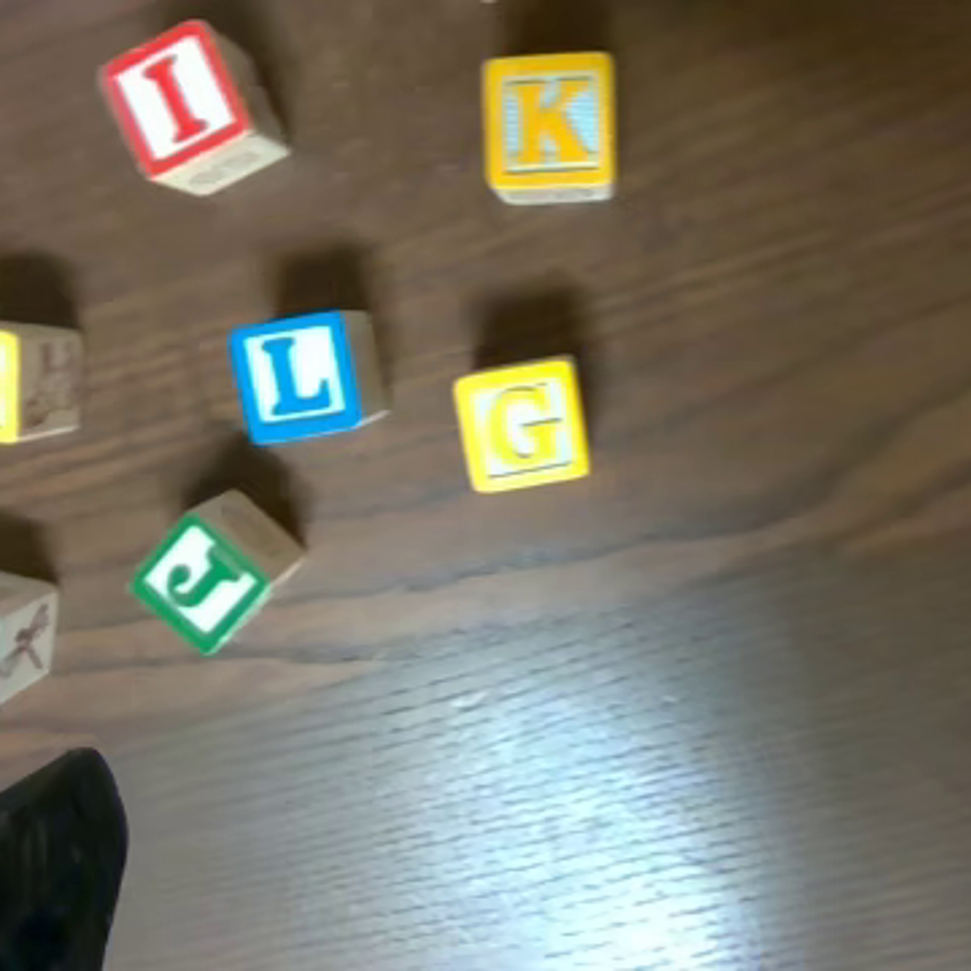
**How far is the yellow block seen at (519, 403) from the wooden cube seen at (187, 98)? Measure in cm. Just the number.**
11.0

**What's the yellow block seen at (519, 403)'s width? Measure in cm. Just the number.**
3.1

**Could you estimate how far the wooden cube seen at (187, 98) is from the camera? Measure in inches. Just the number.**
8.4

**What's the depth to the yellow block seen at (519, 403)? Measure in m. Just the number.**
0.220

